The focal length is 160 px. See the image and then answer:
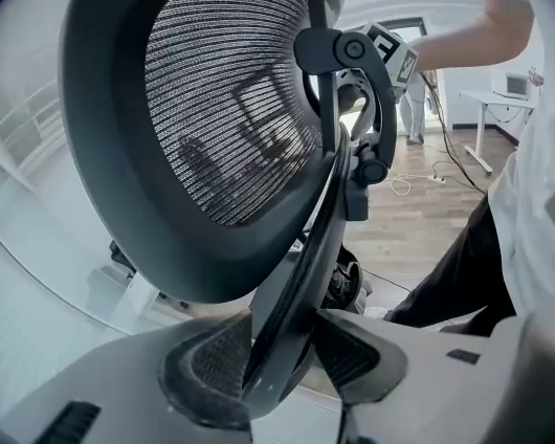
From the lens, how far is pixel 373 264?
3.438 ft

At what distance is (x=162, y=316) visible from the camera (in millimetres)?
879

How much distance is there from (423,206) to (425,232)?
312mm

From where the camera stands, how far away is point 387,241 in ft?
3.643

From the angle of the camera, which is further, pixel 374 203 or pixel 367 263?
pixel 374 203

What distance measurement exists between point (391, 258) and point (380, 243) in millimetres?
158

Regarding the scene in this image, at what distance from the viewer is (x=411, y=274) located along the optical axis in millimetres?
859

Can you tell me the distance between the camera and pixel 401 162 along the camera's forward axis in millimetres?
1660

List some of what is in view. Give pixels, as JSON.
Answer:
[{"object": "mesh", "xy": [225, 102]}]

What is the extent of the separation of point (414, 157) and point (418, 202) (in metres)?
0.933

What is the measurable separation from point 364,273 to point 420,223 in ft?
2.217

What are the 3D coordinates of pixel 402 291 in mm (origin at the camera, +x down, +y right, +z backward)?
(459, 839, -825)

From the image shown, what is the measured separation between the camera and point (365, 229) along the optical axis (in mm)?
1284

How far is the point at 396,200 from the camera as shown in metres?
1.332

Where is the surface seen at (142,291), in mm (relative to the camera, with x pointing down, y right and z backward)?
(416, -838, -756)

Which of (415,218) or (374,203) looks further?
(374,203)

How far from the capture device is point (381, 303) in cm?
85.1

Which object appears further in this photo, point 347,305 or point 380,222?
point 380,222
